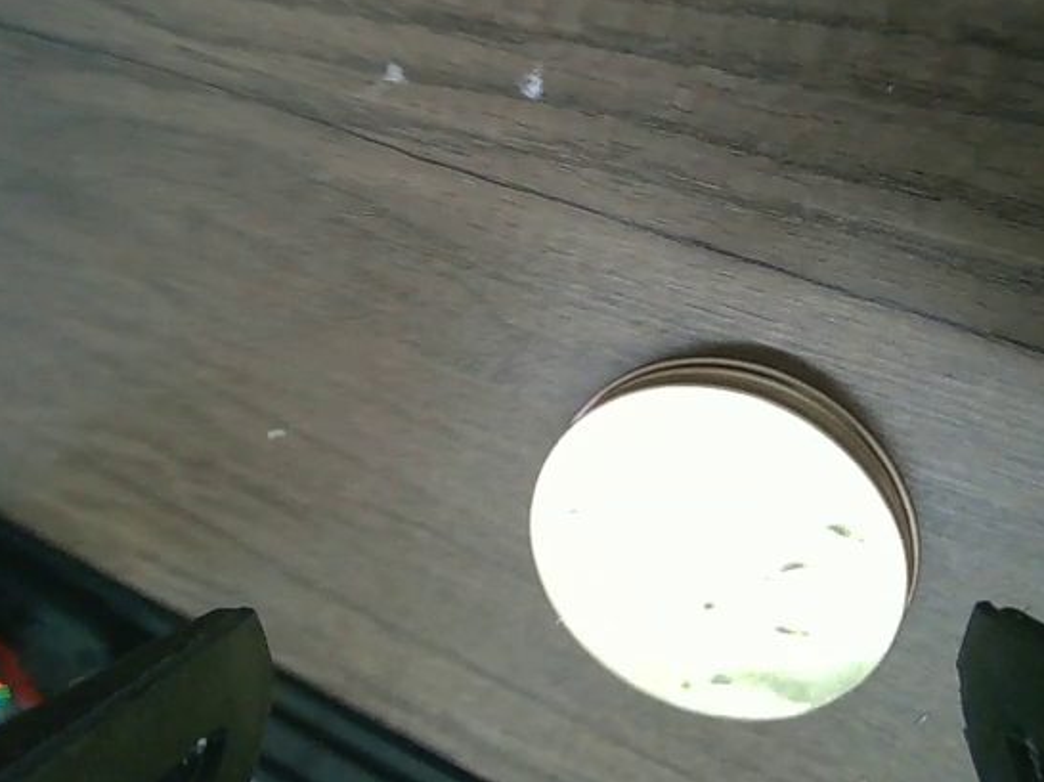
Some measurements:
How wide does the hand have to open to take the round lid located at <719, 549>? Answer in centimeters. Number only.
8

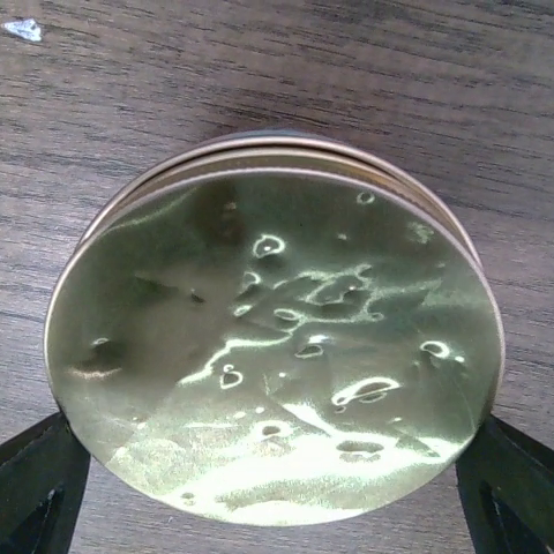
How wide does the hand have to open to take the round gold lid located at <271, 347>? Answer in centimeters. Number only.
8

